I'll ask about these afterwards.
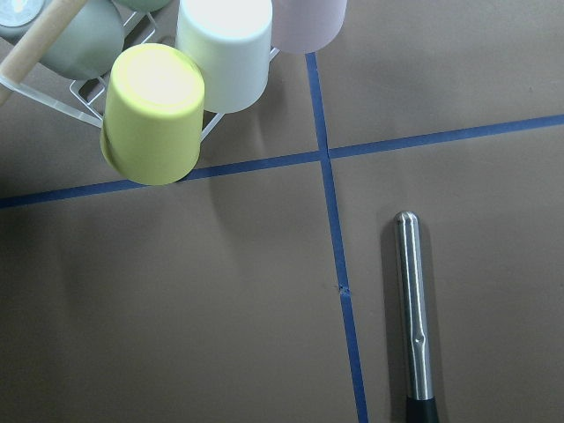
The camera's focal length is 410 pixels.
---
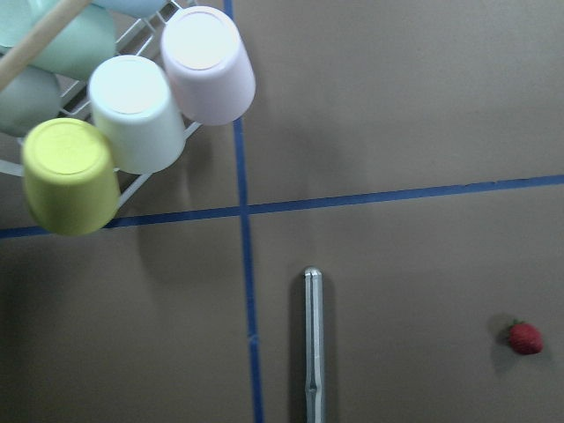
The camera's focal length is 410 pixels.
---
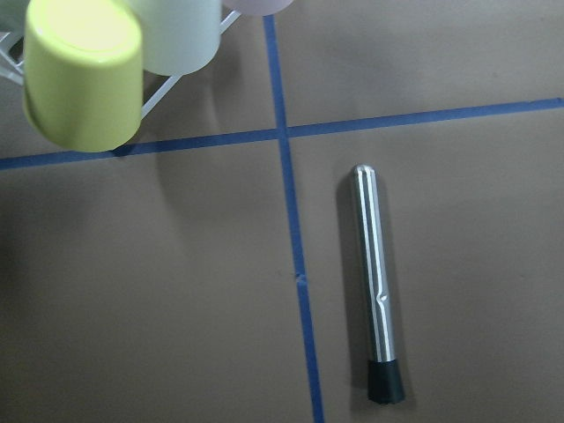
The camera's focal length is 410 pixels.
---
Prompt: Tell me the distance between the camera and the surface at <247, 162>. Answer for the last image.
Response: 36.9 cm

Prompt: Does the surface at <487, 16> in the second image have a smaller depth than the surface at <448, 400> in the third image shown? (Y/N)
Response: N

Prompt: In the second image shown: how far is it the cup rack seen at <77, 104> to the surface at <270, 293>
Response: 29.5 cm

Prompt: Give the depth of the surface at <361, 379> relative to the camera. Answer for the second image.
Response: 41.9 cm

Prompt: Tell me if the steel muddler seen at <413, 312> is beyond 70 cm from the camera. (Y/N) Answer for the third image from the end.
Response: N

